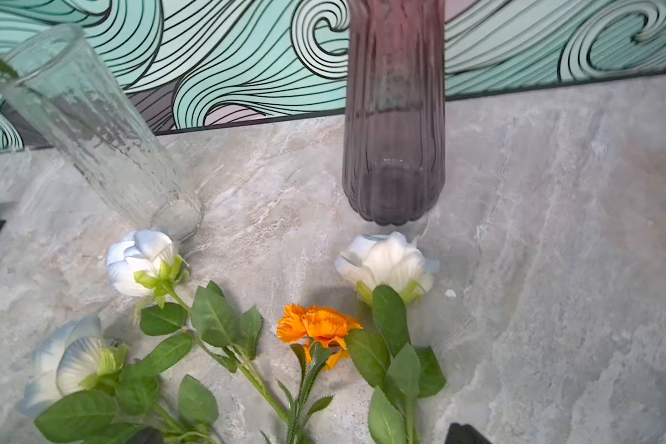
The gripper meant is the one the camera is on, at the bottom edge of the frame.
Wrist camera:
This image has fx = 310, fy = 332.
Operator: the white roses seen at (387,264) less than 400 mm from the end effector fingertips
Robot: yes
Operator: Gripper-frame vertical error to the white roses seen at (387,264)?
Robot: down: 24 mm
